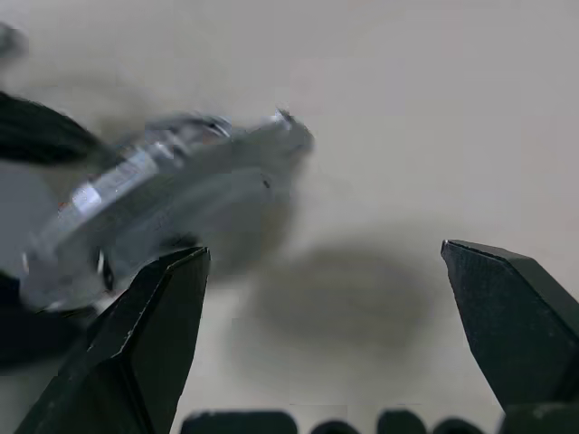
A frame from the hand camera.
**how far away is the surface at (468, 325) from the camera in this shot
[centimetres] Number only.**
9

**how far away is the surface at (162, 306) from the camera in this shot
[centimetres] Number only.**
7

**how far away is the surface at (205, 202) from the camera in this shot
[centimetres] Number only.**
10

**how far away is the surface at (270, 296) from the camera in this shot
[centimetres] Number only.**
16

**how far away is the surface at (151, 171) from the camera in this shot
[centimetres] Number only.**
8

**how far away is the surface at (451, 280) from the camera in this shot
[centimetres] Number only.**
10

